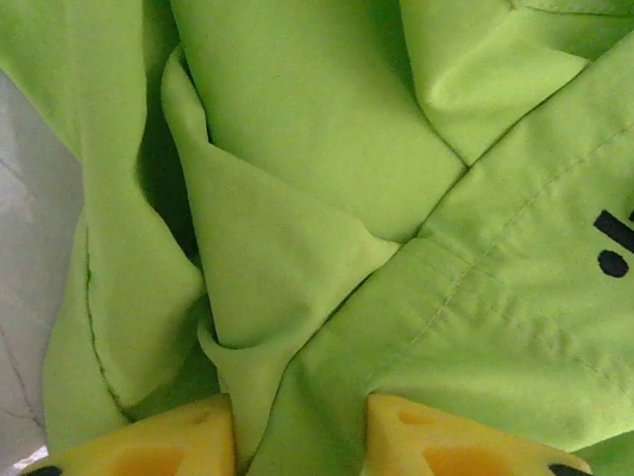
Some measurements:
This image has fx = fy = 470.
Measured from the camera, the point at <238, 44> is 7.8 centimeters away.
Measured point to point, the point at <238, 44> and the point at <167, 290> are 4.4 centimeters apart.
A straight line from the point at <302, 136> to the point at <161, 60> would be 2.7 centimeters long.
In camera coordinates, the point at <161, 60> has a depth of 7.9 centimeters.
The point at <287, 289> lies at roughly 8.1 centimeters from the camera.
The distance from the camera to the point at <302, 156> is 8.3 centimeters.
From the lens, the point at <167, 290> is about 8.0 centimeters away.
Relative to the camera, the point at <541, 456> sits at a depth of 6.7 centimeters.
